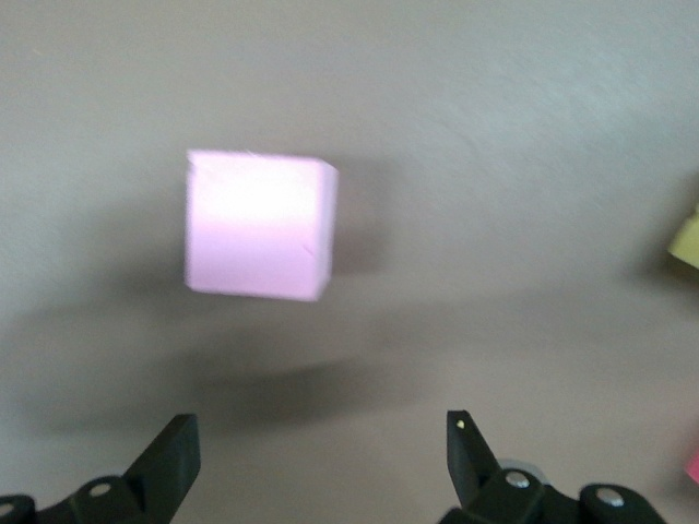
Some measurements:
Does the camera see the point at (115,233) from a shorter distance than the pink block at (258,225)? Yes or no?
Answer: No.
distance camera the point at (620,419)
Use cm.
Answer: Around 25.1cm.
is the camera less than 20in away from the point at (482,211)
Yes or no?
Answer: Yes.
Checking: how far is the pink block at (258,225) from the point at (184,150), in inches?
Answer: Looks like 3.5in.
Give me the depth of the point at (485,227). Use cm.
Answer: 23.8cm.
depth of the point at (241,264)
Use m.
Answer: That's 0.193m.
